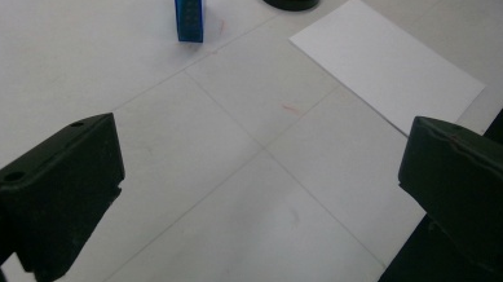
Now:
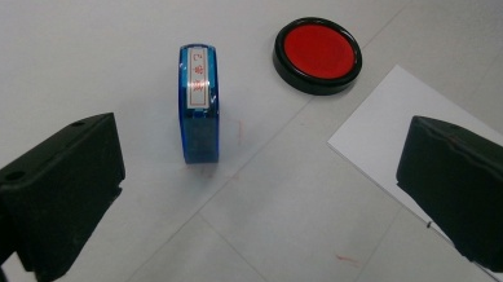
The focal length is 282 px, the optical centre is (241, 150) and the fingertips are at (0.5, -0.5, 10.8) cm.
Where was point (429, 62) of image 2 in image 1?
out of view
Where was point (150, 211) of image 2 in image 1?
[148, 65]
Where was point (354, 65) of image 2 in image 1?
out of view
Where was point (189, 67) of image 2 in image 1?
out of view
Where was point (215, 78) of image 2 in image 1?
out of view
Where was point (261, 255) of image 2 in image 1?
[227, 98]
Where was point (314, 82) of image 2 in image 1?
out of view
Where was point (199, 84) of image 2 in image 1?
out of view
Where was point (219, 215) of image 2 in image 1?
[199, 72]
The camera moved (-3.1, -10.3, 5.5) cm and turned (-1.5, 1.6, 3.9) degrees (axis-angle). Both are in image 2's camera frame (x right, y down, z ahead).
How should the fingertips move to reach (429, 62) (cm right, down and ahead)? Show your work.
Match in image 1: out of view, so can't triangulate
Depth by eye ~ 23.9 cm
Right of the camera ~ 16.2 cm
Down from the camera ~ -7.5 cm
Offset = (right, down, depth) - fingertips = (16.2, -7.5, 23.9) - (0.5, -0.5, 10.8) = (15.7, -7.0, 13.1) cm
Between the fingers? no
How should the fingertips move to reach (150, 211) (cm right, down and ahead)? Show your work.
Match in image 1: (148, 65)
Lens distortion: small
Corrected for the turn = (148, 65) rotated by (1.5, -1.6, -3.9) degrees = (132, 63)
Disparity in y = 63 - 211 = -148 px
Pixels from centre = 63 - 150 = -87 px
Depth = (focal length * move down - pixels from centre * move ahead) / disparity = (282 * (-10.3) - (-87) * 5.5) / (-148) = (-2904.6 - (-478.5)) / (-148) = -2426.1 / (-148) = 16.4 cm
Right of the camera = (x - centre x) * depth / focal length = (150 - 241) * 16.4 / 282 = -5.3 cm
Down from the camera = (y - centre y) * depth / focal length = (211 - 150) * 16.4 / 282 = 3.5 cm
Offset = (right, down, depth) - fingertips = (-5.3, 3.5, 16.4) - (0.5, -0.5, 10.8) = (-5.8, 4.0, 5.6) cm
Between the fingers? no
